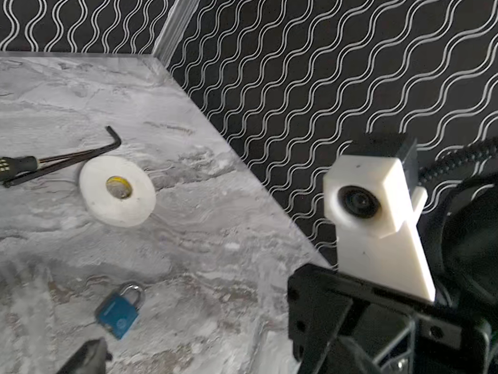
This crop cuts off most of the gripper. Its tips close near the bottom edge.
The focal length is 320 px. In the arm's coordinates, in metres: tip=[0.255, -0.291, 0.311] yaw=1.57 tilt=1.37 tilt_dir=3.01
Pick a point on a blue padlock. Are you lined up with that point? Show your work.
Blue padlock: at (118, 310)
Spot straight below the gripper: below the picture
Gap right in the picture: about 0.042 m
Gap up in the picture: about 0.153 m
Picture right, in the arm's axes = (cos(yaw), sin(yaw)) = (cos(1.57), sin(1.57)) = (0.001, 1.000)
Picture up, in the arm's axes = (-sin(yaw), cos(yaw)) = (-1.000, 0.001)
Move = gap right * picture right + gap up * picture up = 0.042 * (0.001, 1.000) + 0.153 * (-1.000, 0.001) = (-0.153, 0.042) m
Target = tip + move = (0.255, -0.291) + (-0.153, 0.042) = (0.102, -0.249) m
Distance to move = sqrt((-0.153)^2 + 0.042^2) = 0.159 m
Lined up (within 0.02 m)? 0.159 >= 0.02, so no
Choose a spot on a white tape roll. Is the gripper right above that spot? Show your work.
White tape roll: at (116, 196)
Spot straight below the gripper: below the picture
Gap right in the picture: about 0.002 m
Gap up in the picture: about 0.316 m
Picture right, in the arm's axes = (cos(yaw), sin(yaw)) = (cos(1.57), sin(1.57)) = (0.001, 1.000)
Picture up, in the arm's axes = (-sin(yaw), cos(yaw)) = (-1.000, 0.001)
Move = gap right * picture right + gap up * picture up = 0.002 * (0.001, 1.000) + 0.316 * (-1.000, 0.001) = (-0.316, 0.002) m
Target = tip + move = (0.255, -0.291) + (-0.316, 0.002) = (-0.061, -0.289) m
Distance to move = sqrt((-0.316)^2 + 0.002^2) = 0.316 m
Lined up (within 0.02 m)? 0.316 >= 0.02, so no
